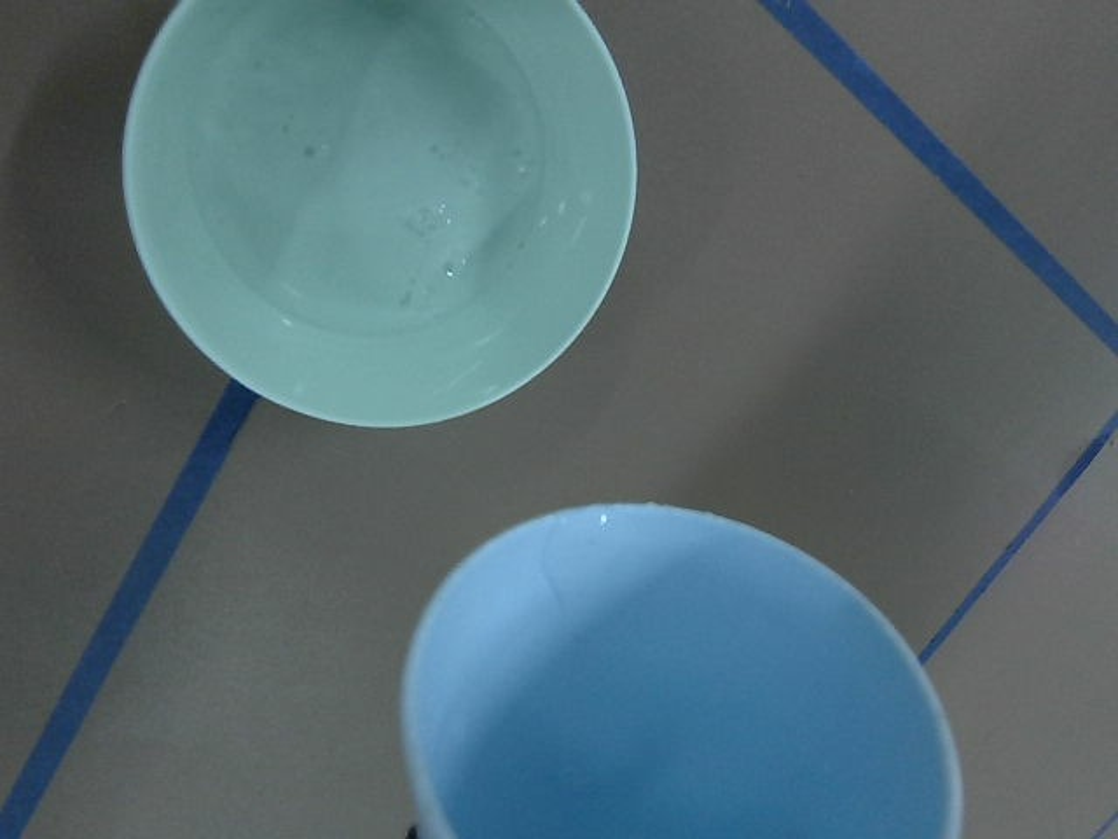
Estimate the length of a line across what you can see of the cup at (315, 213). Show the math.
Physical size ≈ 12.1 cm
Opposite edges: (128, 213), (631, 213)
Apparent size = 631 − 128 = 503 px
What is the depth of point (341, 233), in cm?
22.9
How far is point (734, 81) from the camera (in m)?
0.256
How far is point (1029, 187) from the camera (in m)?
0.321
